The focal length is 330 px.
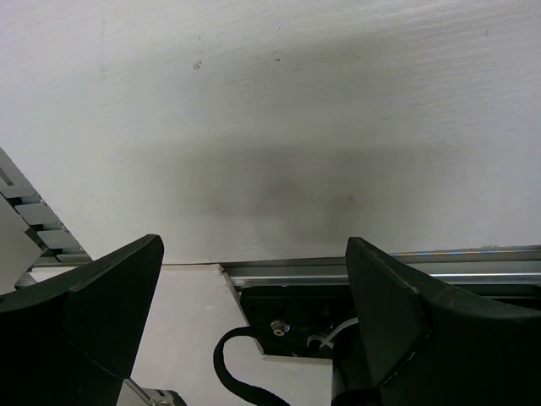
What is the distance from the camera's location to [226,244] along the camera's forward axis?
23.0 cm

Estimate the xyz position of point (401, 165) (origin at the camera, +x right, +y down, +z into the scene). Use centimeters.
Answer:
(6.9, -2.0, 16.6)

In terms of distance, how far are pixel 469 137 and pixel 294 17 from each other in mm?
95

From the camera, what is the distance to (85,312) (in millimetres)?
89

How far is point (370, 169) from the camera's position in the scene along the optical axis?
171 millimetres

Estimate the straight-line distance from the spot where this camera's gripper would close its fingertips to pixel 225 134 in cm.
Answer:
6.2

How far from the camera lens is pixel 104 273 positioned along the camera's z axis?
99mm

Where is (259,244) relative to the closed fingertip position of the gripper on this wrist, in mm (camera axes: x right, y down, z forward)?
(3, 9, 74)

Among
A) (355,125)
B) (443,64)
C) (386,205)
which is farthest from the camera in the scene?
(386,205)

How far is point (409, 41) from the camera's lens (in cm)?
13.1

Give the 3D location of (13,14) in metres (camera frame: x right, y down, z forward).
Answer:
(-0.119, -0.091, 0.156)

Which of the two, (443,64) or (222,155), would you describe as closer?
(443,64)

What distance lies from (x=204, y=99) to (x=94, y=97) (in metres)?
0.063

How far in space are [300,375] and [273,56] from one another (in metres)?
0.292

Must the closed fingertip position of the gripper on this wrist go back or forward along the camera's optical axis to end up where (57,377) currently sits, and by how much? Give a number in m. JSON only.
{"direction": "back", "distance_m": 0.072}

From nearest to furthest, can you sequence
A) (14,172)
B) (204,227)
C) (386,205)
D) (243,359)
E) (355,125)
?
(355,125)
(386,205)
(204,227)
(14,172)
(243,359)

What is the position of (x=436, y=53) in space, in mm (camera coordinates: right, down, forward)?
(69, -61, 132)

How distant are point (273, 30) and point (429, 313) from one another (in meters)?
0.122

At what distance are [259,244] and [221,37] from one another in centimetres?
12.8

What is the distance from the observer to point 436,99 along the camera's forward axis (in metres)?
0.143

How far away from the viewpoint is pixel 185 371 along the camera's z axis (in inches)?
14.54

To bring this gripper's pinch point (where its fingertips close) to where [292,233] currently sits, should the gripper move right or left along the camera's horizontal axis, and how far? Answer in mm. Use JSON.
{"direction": "right", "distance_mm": 23}

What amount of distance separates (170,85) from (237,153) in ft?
0.158

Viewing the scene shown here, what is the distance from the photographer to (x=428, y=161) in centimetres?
16.2

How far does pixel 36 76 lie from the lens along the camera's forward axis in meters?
0.175

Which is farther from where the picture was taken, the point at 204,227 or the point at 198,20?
the point at 204,227

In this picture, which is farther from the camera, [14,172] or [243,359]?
[243,359]
